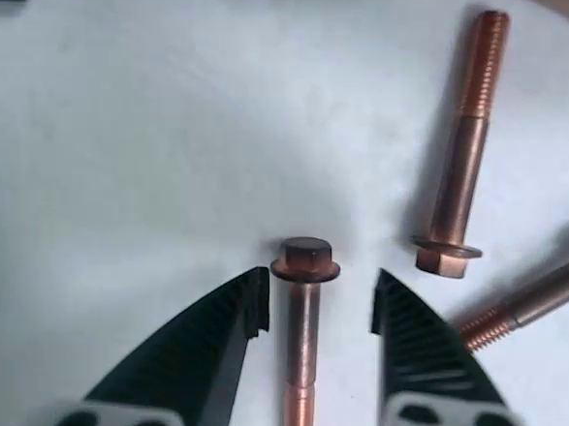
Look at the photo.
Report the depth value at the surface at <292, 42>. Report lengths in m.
Estimated at 0.126 m.

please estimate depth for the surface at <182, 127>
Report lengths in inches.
It's about 5.2 in away.

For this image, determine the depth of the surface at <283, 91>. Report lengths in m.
The surface at <283, 91> sits about 0.128 m away.

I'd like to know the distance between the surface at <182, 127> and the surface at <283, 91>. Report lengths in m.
Around 0.032 m.

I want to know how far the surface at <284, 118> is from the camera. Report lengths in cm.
Somewhere near 12.9 cm.

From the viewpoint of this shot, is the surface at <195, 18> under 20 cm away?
yes

